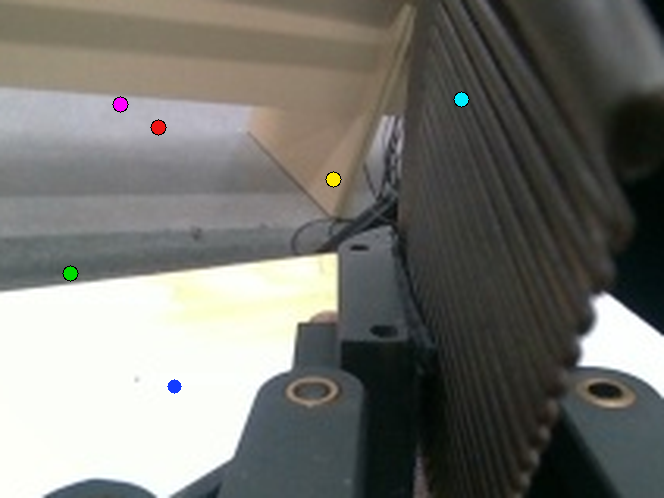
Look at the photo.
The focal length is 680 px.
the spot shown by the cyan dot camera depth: 0.08 meters
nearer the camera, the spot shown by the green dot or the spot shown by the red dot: the spot shown by the green dot
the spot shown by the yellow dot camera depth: 2.01 meters
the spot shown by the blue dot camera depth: 0.33 meters
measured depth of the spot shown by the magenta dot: 2.27 meters
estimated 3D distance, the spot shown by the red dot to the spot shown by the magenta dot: 0.18 meters
